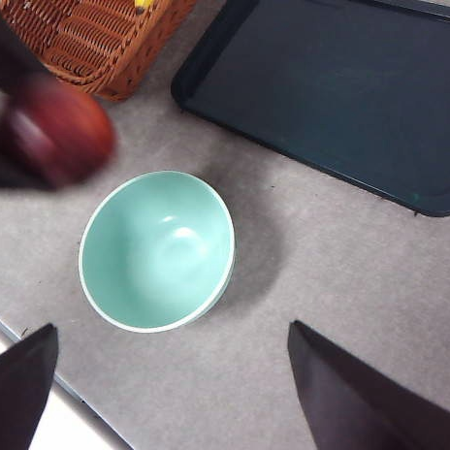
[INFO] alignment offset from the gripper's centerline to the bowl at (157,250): Left by 1.3 cm, down by 7.7 cm.
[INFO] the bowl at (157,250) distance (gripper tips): 24.7 cm.
